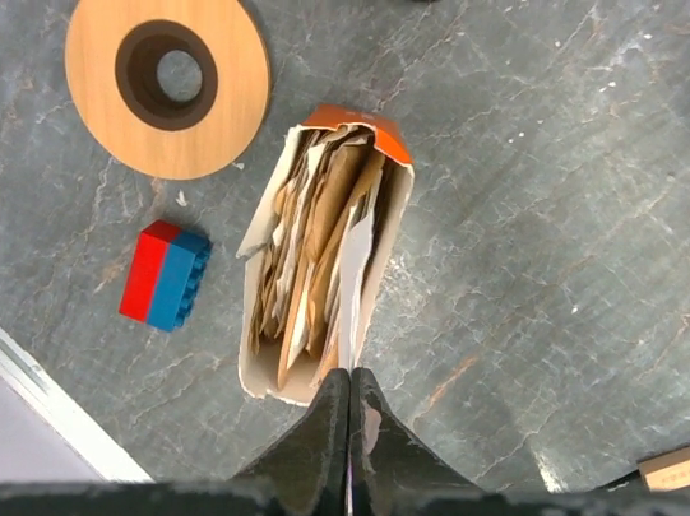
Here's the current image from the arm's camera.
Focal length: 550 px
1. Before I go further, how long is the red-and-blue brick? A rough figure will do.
Approx. 7 centimetres
